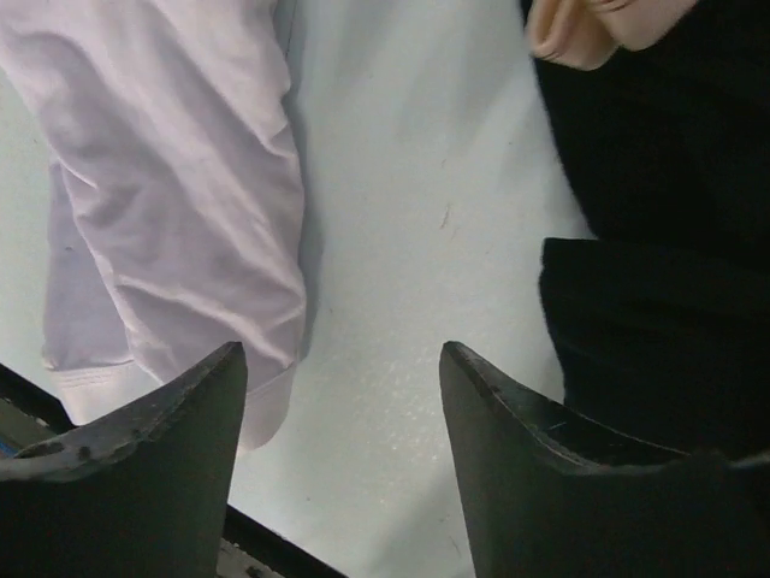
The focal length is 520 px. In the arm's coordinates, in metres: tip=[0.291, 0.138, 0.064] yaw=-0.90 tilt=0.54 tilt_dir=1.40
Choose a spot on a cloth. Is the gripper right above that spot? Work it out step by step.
Cloth: at (579, 29)
Where the gripper would land: (395, 277)
Offset right in the image ≈ 0.047 m
Offset up in the image ≈ 0.084 m
Image right, in the arm's axes = (cos(yaw), sin(yaw)) = (cos(-0.90), sin(-0.90)) = (0.622, -0.783)
Image up, in the arm's axes = (-sin(yaw), cos(yaw)) = (0.783, 0.622)
Move = offset right · image right + offset up · image up = 0.047 · (0.622, -0.783) + 0.084 · (0.783, 0.622) = (0.095, 0.015) m
Goal = tip + move = (0.291, 0.138) + (0.095, 0.015) = (0.386, 0.153) m
Length of the move = √(0.095² + 0.015²) = 0.096 m
Lined up (within 0.02 m)? 0.096 ≥ 0.02, so no
